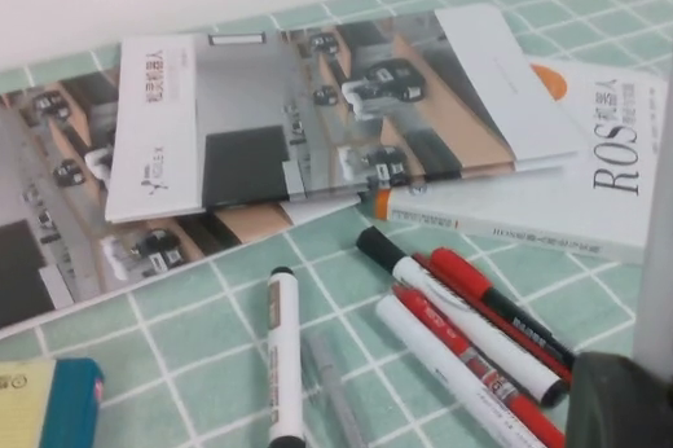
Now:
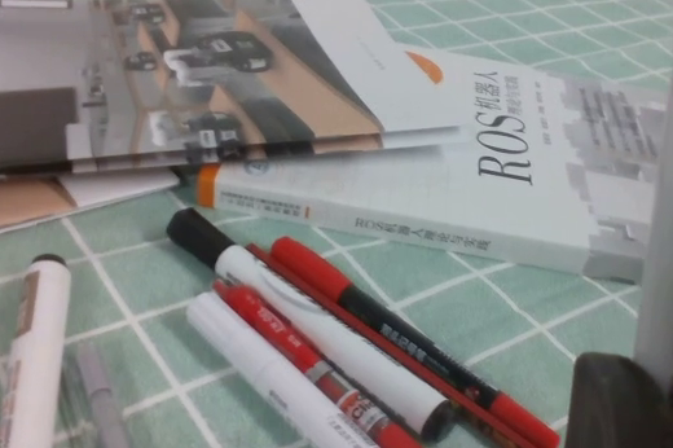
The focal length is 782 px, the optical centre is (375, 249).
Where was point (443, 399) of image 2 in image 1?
[557, 378]
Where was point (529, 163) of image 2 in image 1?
[638, 174]
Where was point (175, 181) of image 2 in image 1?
[358, 200]
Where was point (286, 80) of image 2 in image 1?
[438, 109]
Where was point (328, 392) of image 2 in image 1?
[475, 371]
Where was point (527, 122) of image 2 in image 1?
[639, 131]
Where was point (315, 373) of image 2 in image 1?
[466, 356]
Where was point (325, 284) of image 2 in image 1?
[471, 286]
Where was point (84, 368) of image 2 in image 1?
[315, 351]
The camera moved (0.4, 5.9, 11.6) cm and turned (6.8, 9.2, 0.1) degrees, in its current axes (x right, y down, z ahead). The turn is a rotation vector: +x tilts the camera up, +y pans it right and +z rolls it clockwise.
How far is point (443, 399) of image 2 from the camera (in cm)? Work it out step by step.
Match in image 1: (557, 378)
Lens distortion: small
With the camera's turn undone = (557, 378) rotated by (-6.8, -9.2, -0.1) degrees = (432, 471)
Parallax in y = 471 - 399 = 72 px
Pixels from centre = 471 - 249 = 222 px
Depth = (focal length · move down - pixels from centre · move ahead) / parallax = (782 · 5.9 - 222 · 11.6) / 72 = (4613.8 - 2575.2) / 72 = 2038.6 / 72 = 28.3 cm
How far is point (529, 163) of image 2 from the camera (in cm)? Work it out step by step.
Match in image 1: (638, 174)
Lens distortion: small
With the camera's turn undone = (638, 174) rotated by (-6.8, -9.2, -0.1) degrees = (503, 268)
Parallax in y = 268 - 163 = 105 px
Pixels from centre = 268 - 249 = 19 px
Depth = (focal length · move down - pixels from centre · move ahead) / parallax = (782 · 5.9 - 19 · 11.6) / 105 = (4613.8 - 220.4) / 105 = 4393.4 / 105 = 41.8 cm
